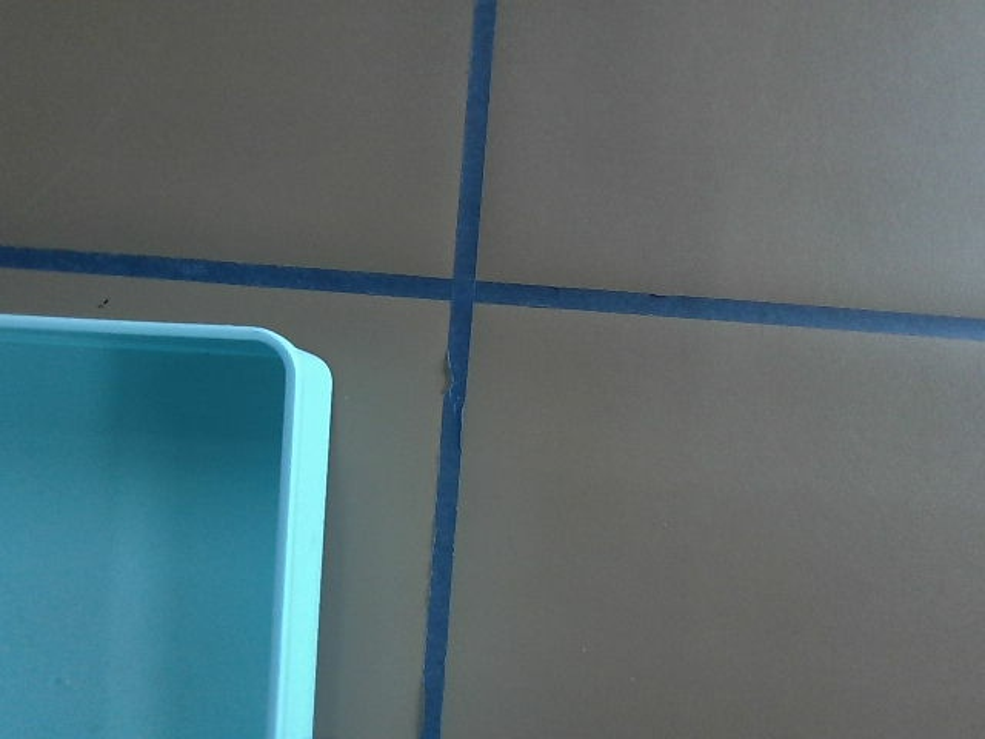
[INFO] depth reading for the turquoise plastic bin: 317 millimetres.
